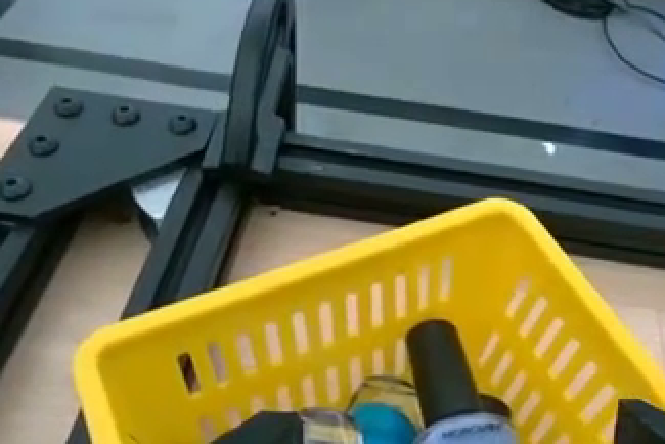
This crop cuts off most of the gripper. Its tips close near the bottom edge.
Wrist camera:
> To center the gripper on the small yellow bin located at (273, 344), go left or right?
left
> Does the TCP fall short of the small yellow bin after 0.02 m along its heading? Answer yes or no.
yes
> After a 0.03 m push forward along its pointing axis, is the end effector still shy of the cap located at (440, 371)? Answer yes or no.
yes
